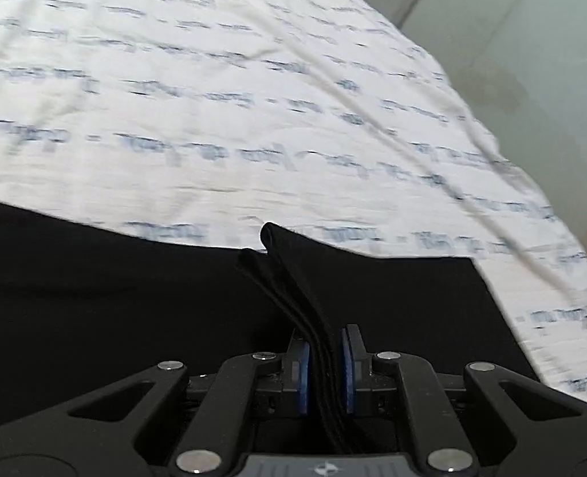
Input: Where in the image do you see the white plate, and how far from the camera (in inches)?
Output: Not found
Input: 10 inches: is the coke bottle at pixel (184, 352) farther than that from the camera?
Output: No coke bottle in this image
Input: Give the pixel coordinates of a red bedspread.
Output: Not found
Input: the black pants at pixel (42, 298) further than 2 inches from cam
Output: Yep
